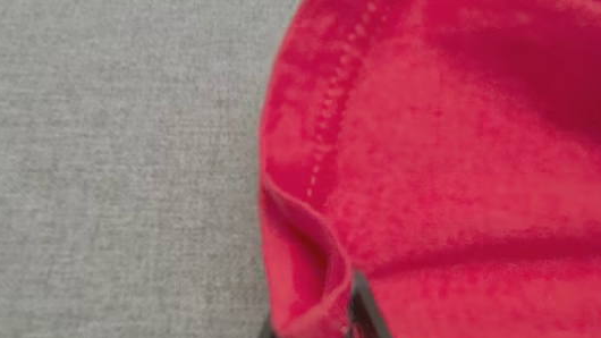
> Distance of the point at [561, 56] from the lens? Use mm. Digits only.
112
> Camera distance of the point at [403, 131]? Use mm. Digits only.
118
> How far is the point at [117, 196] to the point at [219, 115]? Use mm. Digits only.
34
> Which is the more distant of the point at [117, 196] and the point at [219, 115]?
point at [219, 115]
